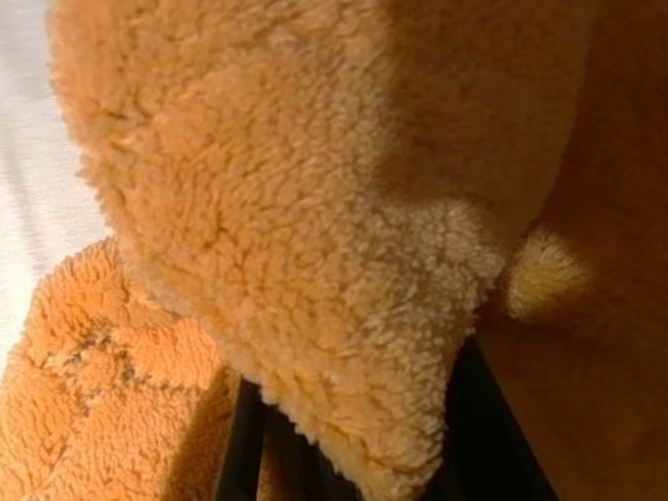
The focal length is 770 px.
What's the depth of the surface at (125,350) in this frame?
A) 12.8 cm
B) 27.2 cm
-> A
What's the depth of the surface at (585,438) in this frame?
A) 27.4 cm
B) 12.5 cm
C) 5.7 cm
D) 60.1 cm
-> B
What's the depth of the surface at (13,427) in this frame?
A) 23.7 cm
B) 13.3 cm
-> B
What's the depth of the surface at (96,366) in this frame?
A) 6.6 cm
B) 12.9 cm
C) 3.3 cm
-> B
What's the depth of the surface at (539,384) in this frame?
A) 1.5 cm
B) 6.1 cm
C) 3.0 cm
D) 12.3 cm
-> D
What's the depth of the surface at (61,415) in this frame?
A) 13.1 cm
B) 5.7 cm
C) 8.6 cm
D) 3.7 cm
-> A
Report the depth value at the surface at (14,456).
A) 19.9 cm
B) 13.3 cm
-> B
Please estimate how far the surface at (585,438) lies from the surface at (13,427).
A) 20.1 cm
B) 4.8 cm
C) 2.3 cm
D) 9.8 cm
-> D
